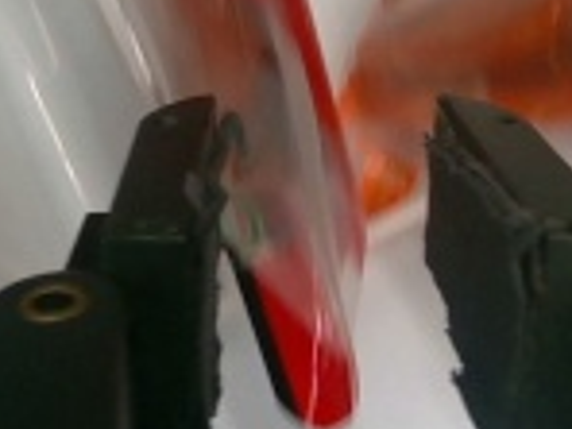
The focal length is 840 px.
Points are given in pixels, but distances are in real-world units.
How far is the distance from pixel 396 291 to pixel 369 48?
5.8cm

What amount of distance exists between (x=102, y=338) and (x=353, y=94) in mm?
147

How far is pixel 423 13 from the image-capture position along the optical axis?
183mm

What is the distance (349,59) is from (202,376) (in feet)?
0.456

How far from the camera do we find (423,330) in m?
0.202

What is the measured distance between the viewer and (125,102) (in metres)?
0.220

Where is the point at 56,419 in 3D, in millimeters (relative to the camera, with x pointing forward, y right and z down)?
(60, -16, 14)

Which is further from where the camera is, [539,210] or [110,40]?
[110,40]

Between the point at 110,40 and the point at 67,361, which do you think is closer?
the point at 67,361

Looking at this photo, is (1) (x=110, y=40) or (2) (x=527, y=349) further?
(1) (x=110, y=40)

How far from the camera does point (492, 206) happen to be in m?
0.083

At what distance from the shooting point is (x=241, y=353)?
0.201 metres

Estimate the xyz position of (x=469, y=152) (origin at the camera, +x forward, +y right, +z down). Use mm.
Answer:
(93, 20, -7)

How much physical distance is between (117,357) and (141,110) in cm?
16.0

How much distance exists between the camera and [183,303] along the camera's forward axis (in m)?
0.077

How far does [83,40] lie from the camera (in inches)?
8.88

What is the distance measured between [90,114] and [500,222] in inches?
6.26

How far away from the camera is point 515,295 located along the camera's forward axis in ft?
0.257

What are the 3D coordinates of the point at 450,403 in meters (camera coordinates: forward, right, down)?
(0.198, 0.037, 0.042)

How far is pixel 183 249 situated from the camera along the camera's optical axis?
77 millimetres
